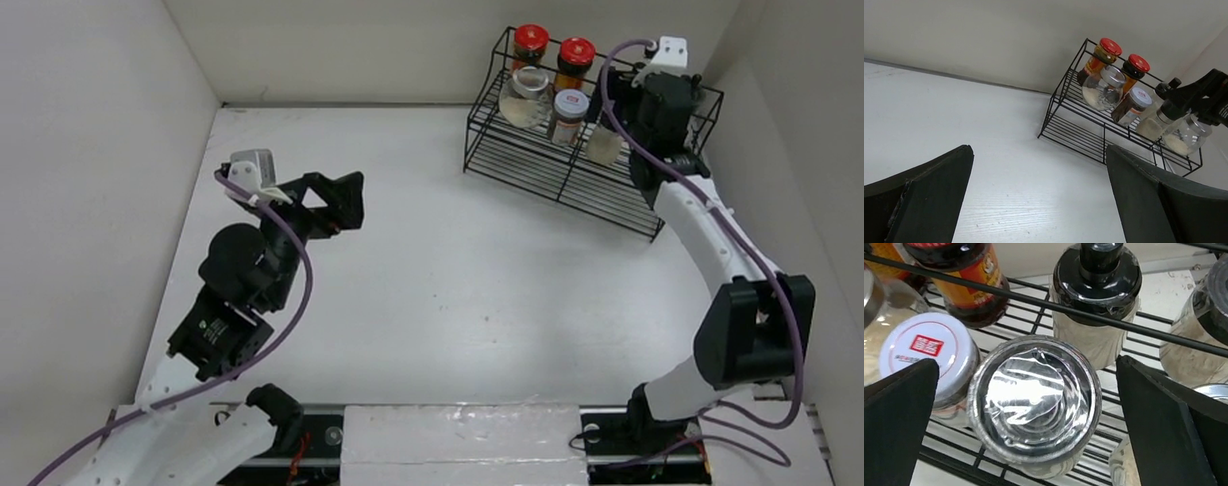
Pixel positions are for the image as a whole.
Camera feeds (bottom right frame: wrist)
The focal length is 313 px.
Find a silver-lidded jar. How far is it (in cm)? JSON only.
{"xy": [1034, 405], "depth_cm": 16.0}
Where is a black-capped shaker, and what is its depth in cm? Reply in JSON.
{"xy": [1097, 285], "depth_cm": 19.3}
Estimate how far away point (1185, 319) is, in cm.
22.3
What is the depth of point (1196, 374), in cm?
25.4
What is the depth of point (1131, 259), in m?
0.200
